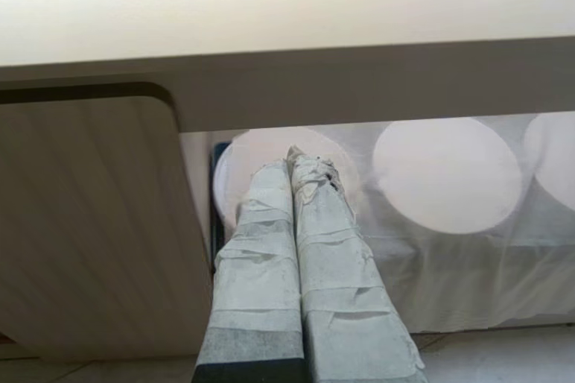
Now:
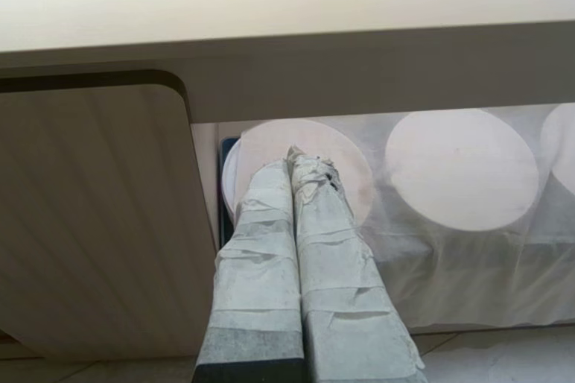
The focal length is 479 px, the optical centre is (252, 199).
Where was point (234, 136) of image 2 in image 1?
[226, 142]
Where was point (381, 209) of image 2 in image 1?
[369, 213]
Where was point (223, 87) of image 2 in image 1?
[209, 99]
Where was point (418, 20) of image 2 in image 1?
[392, 37]
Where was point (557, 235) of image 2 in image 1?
[539, 238]
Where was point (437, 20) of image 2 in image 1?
[410, 37]
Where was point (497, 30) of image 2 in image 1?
[467, 46]
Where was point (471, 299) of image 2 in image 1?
[457, 300]
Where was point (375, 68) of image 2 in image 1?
[354, 82]
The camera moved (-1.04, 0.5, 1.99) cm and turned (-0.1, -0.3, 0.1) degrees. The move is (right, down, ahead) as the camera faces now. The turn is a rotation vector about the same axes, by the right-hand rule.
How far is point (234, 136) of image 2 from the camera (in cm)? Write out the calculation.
Same point in image 1: (226, 142)
Lens distortion: small
With the camera's turn undone = (226, 142) rotated by (0.1, 0.3, -0.1) degrees = (228, 141)
Disparity in x = 228 - 234 = -6 px, too small to triangulate
Depth ≈ 83.1 cm
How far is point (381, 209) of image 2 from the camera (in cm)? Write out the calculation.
Same point in image 1: (369, 213)
Lens distortion: small
With the camera's turn undone = (369, 213) rotated by (0.1, 0.3, -0.1) degrees = (372, 212)
Disparity in x = 372 - 381 = -9 px, too small to triangulate
Depth ≈ 75.5 cm
